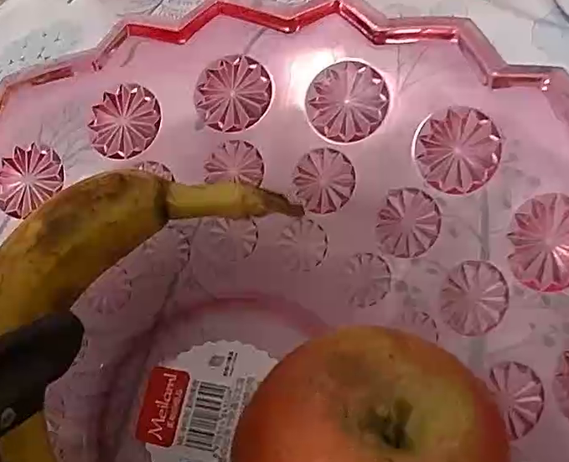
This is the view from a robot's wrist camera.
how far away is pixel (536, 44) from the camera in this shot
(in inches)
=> The camera is 10.2 in from pixel (536, 44).
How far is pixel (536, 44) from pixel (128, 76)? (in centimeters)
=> About 22.0 cm apart.
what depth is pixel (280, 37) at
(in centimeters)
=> The depth is 18.0 cm.
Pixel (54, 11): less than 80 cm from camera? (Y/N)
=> Y.
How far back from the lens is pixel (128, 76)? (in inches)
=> Pixel (128, 76) sits about 7.3 in away.
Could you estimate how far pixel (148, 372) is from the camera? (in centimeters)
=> Roughly 17.0 cm from the viewpoint.
